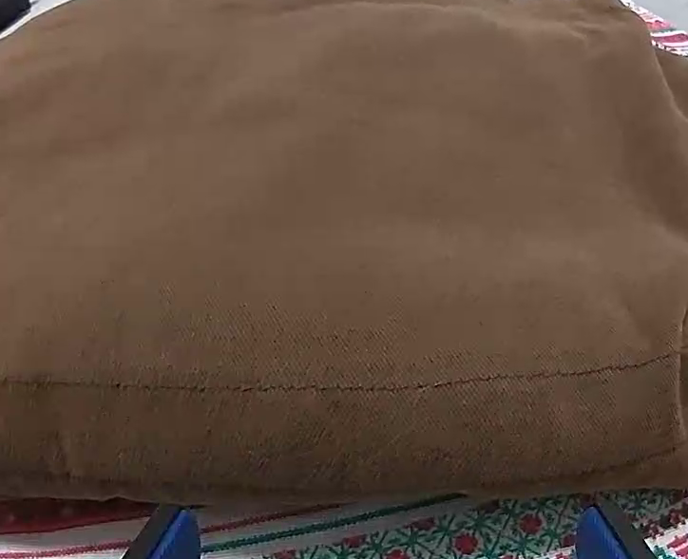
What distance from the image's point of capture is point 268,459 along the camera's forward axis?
136mm

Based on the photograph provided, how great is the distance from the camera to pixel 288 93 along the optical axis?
0.189 m

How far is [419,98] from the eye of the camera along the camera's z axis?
0.186m

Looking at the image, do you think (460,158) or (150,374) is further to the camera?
(460,158)

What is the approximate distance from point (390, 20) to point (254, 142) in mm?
82

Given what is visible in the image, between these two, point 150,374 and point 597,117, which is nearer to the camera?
point 150,374

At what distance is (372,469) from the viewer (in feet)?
0.448

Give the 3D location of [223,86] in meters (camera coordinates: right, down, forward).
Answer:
(-0.042, -0.068, 0.195)

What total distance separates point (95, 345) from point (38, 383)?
0.78 inches

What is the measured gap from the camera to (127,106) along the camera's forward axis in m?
0.194

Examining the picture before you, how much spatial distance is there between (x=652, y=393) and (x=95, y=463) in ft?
0.480

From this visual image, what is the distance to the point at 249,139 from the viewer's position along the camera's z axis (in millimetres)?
175

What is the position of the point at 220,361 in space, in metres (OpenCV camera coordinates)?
(-0.029, 0.019, 0.136)

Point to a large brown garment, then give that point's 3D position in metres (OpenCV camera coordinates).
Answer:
(275, 239), at (-0.018, -0.010, 0.152)

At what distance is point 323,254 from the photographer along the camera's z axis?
5.87 inches

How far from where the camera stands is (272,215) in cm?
15.7

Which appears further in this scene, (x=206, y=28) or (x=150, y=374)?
(x=206, y=28)

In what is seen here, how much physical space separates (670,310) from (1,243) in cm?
19.5
